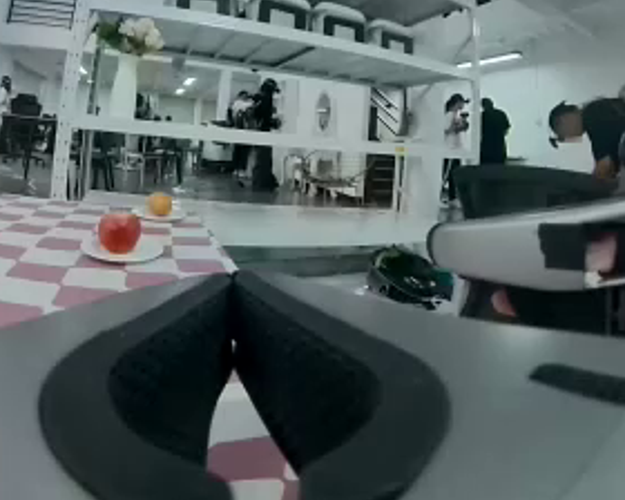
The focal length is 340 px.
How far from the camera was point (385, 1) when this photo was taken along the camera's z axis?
1.63m

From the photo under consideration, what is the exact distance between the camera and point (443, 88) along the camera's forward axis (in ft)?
7.15

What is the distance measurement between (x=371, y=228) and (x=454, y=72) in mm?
942

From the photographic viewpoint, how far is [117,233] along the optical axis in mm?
544

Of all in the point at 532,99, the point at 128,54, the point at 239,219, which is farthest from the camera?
the point at 532,99

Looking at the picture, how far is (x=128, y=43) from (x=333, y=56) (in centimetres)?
98.2

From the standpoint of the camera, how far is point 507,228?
6.19 inches

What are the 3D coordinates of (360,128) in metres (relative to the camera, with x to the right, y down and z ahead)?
(0.704, -1.610, 4.471)

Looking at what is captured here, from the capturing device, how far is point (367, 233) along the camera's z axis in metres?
1.71

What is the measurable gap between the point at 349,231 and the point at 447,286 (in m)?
0.81

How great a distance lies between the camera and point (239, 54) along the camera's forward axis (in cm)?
149.1

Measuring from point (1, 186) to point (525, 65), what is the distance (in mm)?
7616

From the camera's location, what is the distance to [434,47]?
6.879 feet

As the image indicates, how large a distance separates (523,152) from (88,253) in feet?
21.43

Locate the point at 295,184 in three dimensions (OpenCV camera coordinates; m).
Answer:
(-0.256, -1.054, 5.515)

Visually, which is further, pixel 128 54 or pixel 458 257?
pixel 128 54

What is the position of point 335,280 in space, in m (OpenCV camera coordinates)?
(0.151, 0.196, 2.315)

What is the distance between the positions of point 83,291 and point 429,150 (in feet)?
5.34

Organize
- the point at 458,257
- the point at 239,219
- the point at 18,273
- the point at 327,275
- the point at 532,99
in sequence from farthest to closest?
the point at 532,99
the point at 327,275
the point at 239,219
the point at 18,273
the point at 458,257

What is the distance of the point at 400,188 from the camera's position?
8.143 feet

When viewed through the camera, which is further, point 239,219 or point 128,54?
point 239,219

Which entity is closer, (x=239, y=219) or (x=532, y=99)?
(x=239, y=219)

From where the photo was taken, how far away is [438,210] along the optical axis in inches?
99.53
